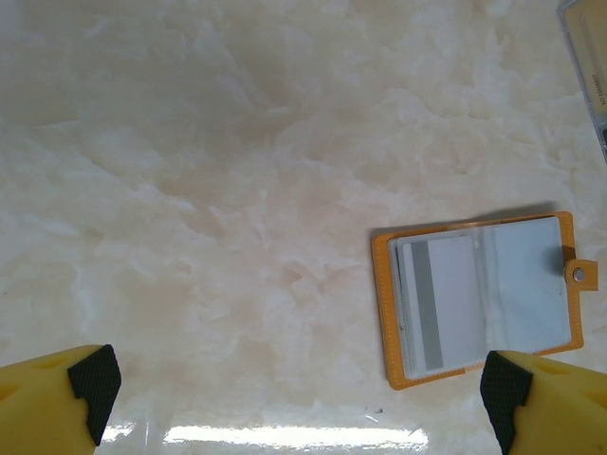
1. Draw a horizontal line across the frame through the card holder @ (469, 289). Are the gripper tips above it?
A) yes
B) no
B
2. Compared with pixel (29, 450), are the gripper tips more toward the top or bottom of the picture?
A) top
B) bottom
A
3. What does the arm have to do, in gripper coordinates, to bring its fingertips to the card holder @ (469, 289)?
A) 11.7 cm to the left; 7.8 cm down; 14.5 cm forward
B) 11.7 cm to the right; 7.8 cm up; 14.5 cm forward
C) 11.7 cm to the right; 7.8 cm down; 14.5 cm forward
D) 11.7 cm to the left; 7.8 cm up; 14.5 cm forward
C
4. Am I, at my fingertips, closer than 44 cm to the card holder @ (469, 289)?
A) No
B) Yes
B
